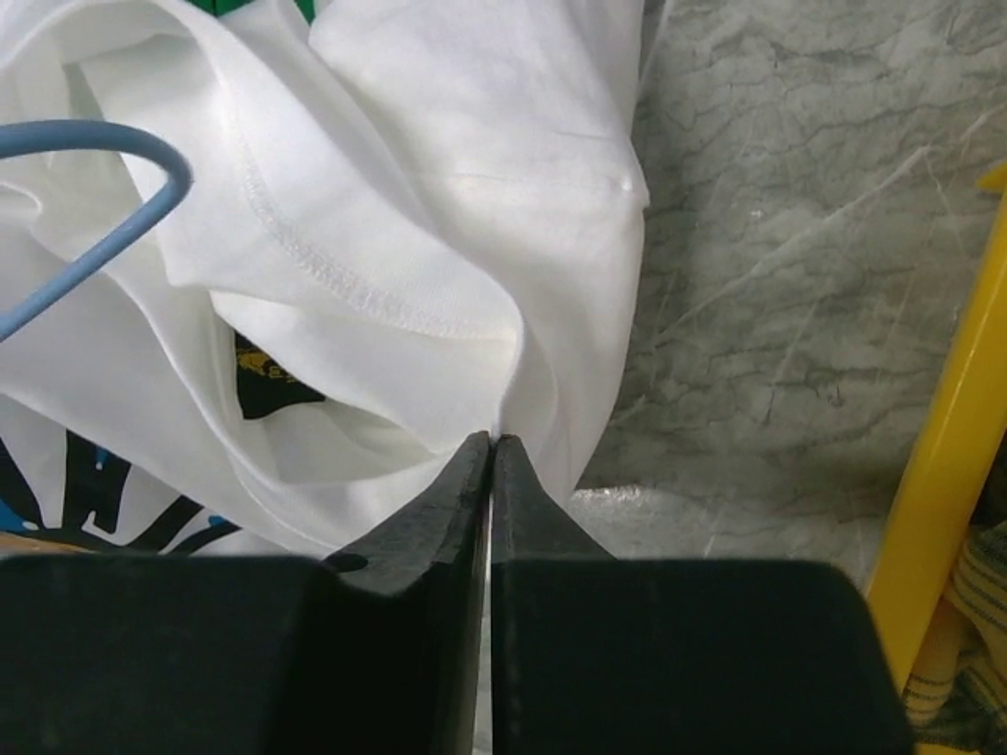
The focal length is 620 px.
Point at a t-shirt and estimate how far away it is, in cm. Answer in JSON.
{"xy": [425, 158], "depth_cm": 16.6}
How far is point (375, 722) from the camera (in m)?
0.048
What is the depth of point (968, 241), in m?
0.167
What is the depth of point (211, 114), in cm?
16.6
